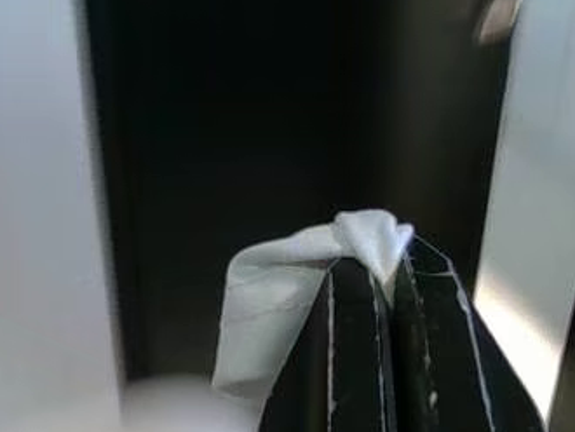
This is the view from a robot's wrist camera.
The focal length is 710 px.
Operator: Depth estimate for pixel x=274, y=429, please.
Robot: 76 millimeters
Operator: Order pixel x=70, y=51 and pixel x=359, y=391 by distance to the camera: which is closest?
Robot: Pixel x=359, y=391
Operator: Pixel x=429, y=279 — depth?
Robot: 90 millimeters
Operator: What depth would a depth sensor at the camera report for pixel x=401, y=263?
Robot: 93 millimeters
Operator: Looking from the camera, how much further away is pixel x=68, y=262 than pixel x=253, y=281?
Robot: 744 millimeters
